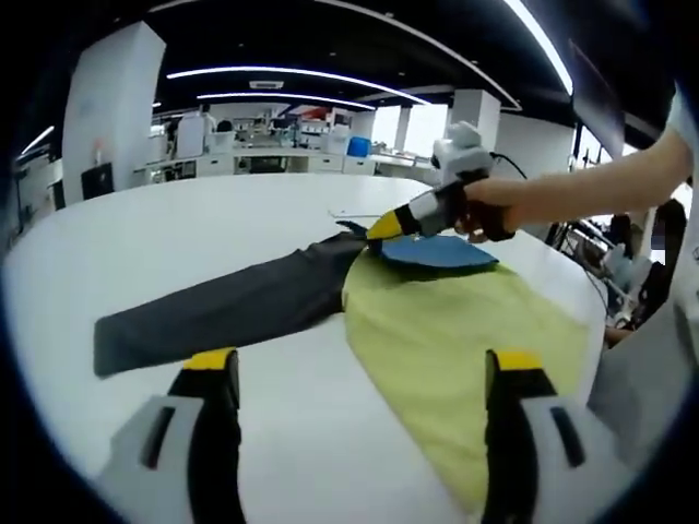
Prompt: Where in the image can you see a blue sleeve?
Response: (x=438, y=253)

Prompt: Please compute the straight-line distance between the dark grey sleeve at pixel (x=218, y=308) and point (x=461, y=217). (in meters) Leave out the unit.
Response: 0.30

